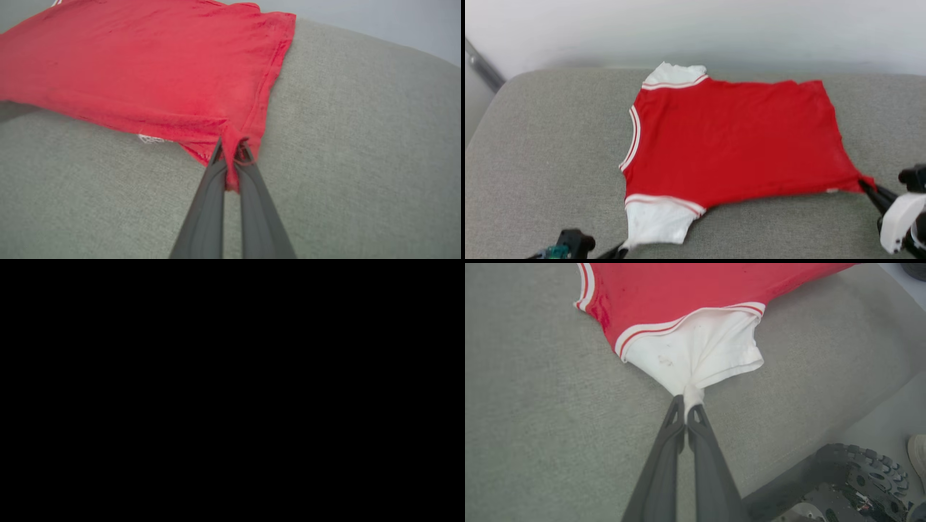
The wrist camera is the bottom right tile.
[request] What's the camera's distance to the spot at (786, 440)?
[reply] Depth: 0.192 m.
[request] How far does the camera sit from the spot at (614, 497)?
[reply] That's 0.148 m.
[request] Ranking the spot at (828, 370) and the spot at (602, 346) by distance from the camera, which comes out farther?
[reply] The spot at (828, 370) sits farther back.
[request] Looking at this photo, is the spot at (600, 410) farther from the camera than the spot at (547, 295)?
[reply] No.
[request] Can you estimate how far the spot at (602, 346) is from the spot at (501, 476)?
[reply] Best guess: 0.143 m.
[request] How far from the spot at (828, 370) is the spot at (547, 295)?
[reply] Roughly 0.373 m in a straight line.
[request] I need to know: is the spot at (501, 476) over 0.3 m from the camera?
[reply] No.
[request] The spot at (614, 497) from the spot at (600, 410), distance?
[reply] Approximately 0.078 m.
